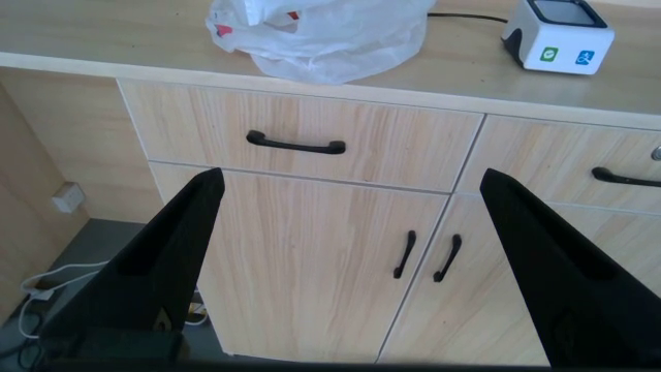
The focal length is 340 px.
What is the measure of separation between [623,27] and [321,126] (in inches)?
24.14

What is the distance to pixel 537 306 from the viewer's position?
3.84 inches

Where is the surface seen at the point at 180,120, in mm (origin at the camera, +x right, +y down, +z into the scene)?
(-203, -96, 450)

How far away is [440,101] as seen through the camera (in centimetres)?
40.0

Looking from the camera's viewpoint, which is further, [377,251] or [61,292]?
[61,292]

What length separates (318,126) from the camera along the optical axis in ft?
1.442

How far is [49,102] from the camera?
1.022 meters

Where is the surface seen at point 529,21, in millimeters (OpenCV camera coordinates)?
(257, -226, 451)

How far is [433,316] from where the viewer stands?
75.7 centimetres

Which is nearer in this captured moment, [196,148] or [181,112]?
[181,112]

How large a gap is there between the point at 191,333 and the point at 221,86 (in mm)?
983

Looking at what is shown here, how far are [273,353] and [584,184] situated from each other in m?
0.869

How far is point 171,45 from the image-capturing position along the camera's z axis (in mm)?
447

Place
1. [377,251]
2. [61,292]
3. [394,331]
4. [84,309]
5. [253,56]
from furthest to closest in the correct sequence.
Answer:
[61,292] → [394,331] → [377,251] → [253,56] → [84,309]

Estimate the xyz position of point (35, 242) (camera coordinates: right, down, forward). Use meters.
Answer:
(-1.046, 0.172, 1.188)

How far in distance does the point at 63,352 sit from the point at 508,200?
4.80 inches

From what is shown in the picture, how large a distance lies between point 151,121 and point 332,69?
0.842ft

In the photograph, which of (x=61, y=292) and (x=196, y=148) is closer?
(x=196, y=148)

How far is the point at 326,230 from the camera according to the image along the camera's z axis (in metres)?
0.582

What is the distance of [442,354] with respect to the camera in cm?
88.9

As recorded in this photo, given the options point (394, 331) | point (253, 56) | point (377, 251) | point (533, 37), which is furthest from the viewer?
point (394, 331)

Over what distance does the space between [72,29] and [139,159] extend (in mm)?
748

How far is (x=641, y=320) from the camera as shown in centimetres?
7.2
